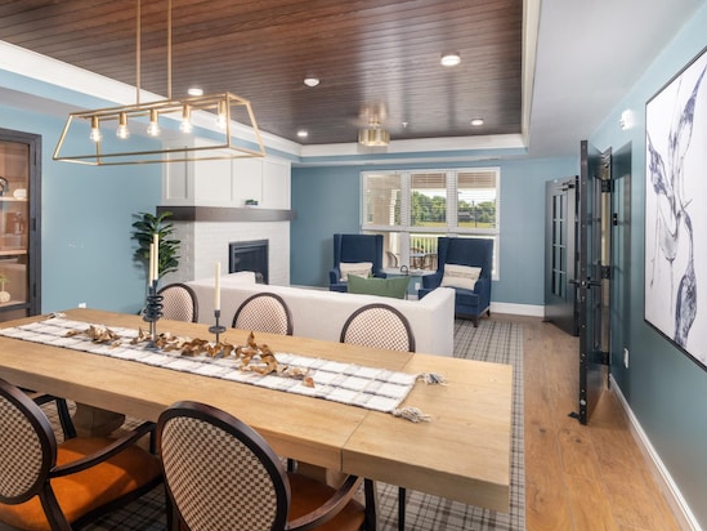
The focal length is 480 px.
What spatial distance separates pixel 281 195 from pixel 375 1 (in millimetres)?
4537

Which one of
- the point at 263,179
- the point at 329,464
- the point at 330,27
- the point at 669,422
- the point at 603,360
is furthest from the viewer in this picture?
the point at 263,179

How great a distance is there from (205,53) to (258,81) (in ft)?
2.16

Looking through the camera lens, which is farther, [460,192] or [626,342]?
[460,192]

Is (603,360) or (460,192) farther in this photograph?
(460,192)

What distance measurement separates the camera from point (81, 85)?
346 cm

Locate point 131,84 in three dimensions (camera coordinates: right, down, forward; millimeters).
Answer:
(-1773, -1446, 3794)

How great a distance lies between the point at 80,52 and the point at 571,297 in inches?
191

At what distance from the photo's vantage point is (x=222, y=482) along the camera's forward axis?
113 centimetres

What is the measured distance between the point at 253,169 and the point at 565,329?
4.09 meters

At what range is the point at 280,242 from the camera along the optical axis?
686 centimetres

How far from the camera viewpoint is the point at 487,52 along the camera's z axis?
3.03 metres

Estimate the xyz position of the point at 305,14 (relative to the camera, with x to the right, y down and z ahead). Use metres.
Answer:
(-0.25, -1.30, 2.50)

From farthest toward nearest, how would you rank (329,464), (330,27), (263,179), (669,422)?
(263,179) → (330,27) → (669,422) → (329,464)

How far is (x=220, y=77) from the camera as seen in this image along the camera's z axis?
3.58 m

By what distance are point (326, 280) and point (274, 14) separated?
5126 millimetres

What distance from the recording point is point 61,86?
332cm

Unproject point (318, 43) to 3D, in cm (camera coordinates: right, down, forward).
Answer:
(-21, -133, 289)

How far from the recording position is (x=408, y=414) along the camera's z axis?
138 centimetres

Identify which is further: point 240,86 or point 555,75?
point 240,86

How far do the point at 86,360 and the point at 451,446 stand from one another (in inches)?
57.0

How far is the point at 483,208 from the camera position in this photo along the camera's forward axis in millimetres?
6475

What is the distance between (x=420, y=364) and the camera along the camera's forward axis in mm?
1899
